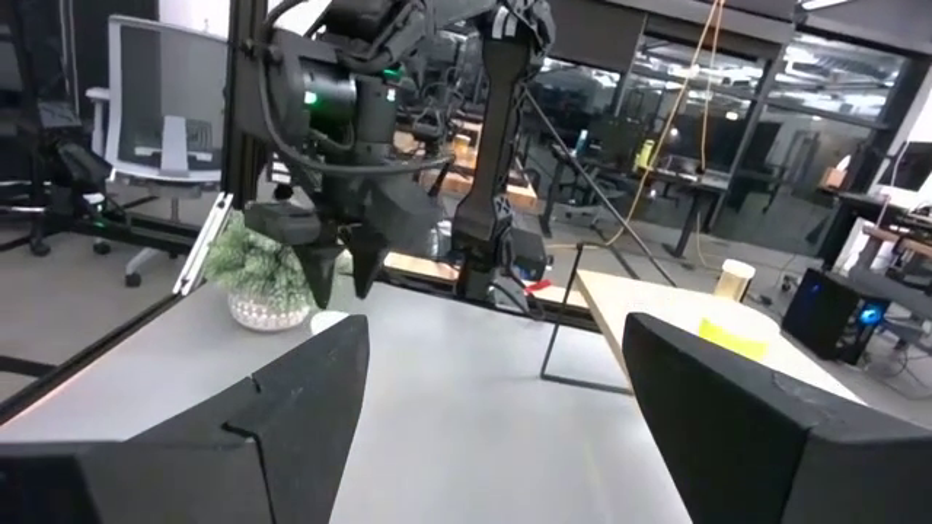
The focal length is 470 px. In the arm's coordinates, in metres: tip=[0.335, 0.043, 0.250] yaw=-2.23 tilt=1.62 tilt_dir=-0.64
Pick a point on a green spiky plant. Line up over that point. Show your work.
Green spiky plant: at (251, 264)
Spot straight below the gripper: below the image
Offset right in the image ≈ -0.207 m
Offset up in the image ≈ 0.368 m
Image right, in the arm's axes = (cos(yaw), sin(yaw)) = (cos(-2.23), sin(-2.23)) = (-0.612, -0.790)
Image up, in the arm's axes = (-sin(yaw), cos(yaw)) = (0.790, -0.612)
Move = offset right × image right + offset up × image up = -0.207 × (-0.612, -0.790) + 0.368 × (0.790, -0.612) = (0.417, -0.062) m
Goal = tip + move = (0.335, 0.043) + (0.417, -0.062) = (0.752, -0.019) m
Distance to move = √(0.417² + (-0.062)²) = 0.422 m
Lined up to begin with (within 0.02 m)? 0.422 ≥ 0.02, so no
